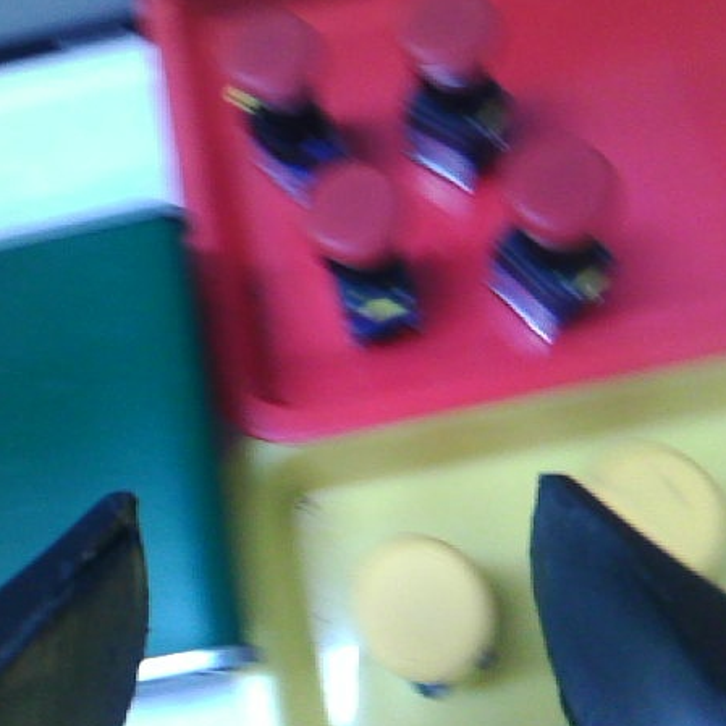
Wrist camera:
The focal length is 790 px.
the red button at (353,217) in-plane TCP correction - 4 millimetres right; 11 millimetres up.
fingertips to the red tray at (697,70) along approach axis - 295 millimetres.
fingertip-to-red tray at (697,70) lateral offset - 167 millimetres right.
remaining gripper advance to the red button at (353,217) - 169 millimetres.
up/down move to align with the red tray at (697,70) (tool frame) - 52 millimetres up.
